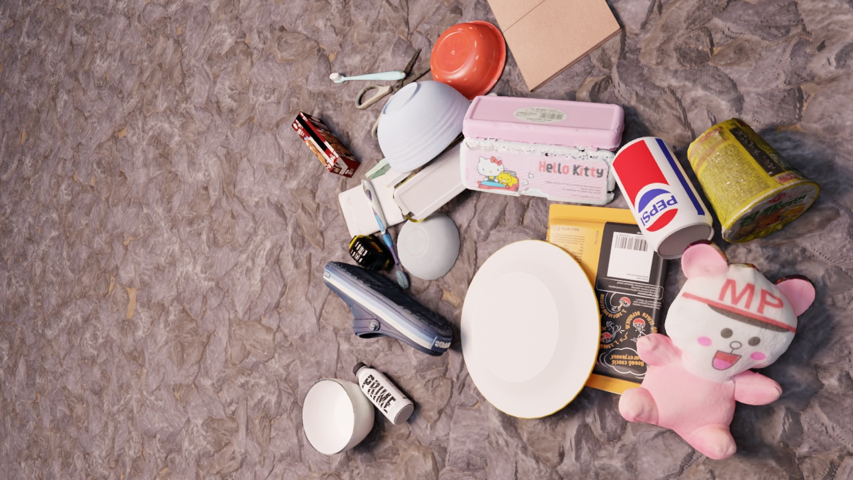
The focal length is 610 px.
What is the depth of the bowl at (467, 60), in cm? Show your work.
Opposite edges: (468, 21), (469, 99)
Actual size ≈ 11.7 cm
Apparent size = √((469 − 468)² + (99 − 21)²) = 78 px
Distance = focal length × actual size / apparent size = 610 × 11.7 / 78 = 91.5 cm
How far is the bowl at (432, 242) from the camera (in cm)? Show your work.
Opposite edges: (433, 214), (432, 280)
Actual size ≈ 9.9 cm
Apparent size = √((433 − 432)² + (280 − 214)²) = 66 px
Distance = focal length × actual size / apparent size = 610 × 9.9 / 66 = 91.5 cm
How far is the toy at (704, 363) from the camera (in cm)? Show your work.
Opposite edges: (755, 266), (690, 445)
Actual size ≈ 20.1 cm
Apparent size = √((755 − 690)² + (445 − 266)²) = 190 px
Distance = focal length × actual size / apparent size = 610 × 20.1 / 190 = 64.5 cm
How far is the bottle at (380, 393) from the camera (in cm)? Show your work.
Opposite edges: (355, 365), (409, 419)
Actual size ≈ 11.6 cm
Apparent size = √((409 − 355)² + (419 − 365)²) = 76 px
Distance = focal length × actual size / apparent size = 610 × 11.6 / 76 = 93.1 cm
